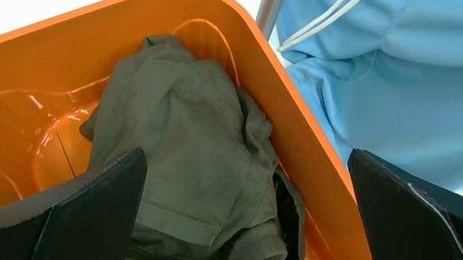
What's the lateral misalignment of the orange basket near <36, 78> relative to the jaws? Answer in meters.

0.209m to the left, approximately.

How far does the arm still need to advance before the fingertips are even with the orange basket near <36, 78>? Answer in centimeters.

16.1cm forward.

